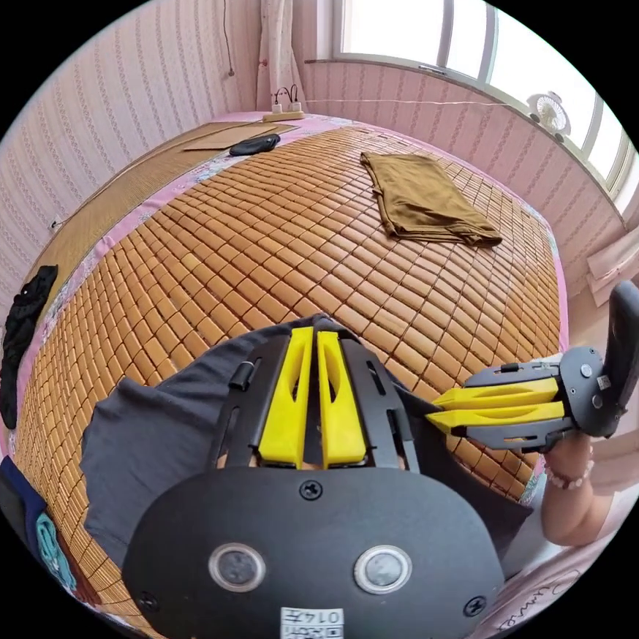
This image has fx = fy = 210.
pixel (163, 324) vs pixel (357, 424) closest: Pixel (357, 424).
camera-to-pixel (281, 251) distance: 0.262 metres.
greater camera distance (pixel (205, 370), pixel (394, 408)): Pixel (205, 370).
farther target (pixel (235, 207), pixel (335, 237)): Pixel (235, 207).
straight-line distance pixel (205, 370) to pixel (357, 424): 0.174 metres.
